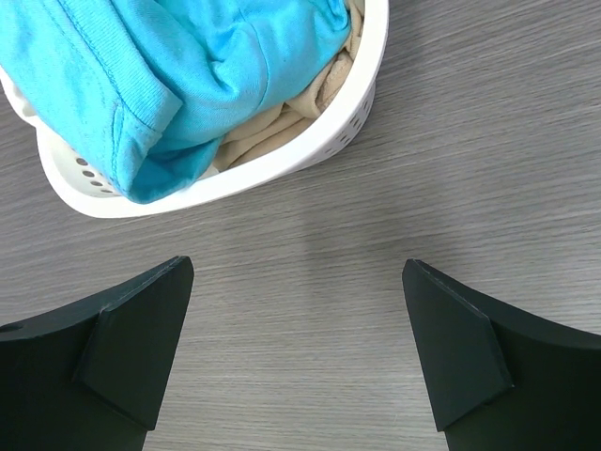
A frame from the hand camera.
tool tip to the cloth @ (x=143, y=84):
92 millimetres.
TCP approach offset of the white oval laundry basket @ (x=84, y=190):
87 millimetres.
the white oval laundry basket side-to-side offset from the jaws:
Left: 138 millimetres.
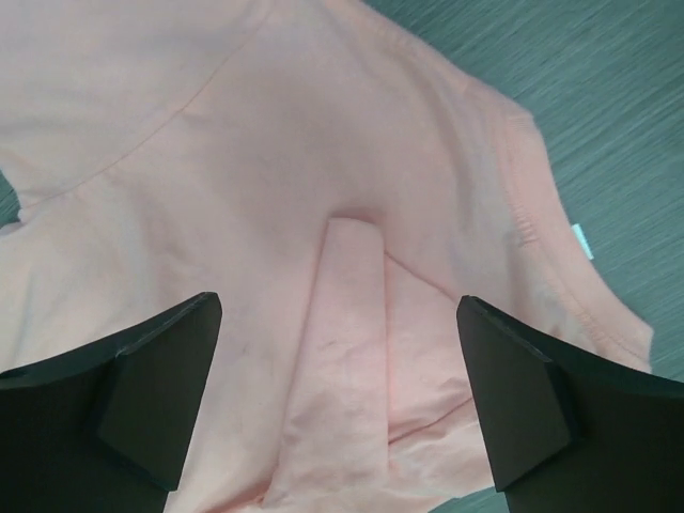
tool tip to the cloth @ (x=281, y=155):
131 millimetres.
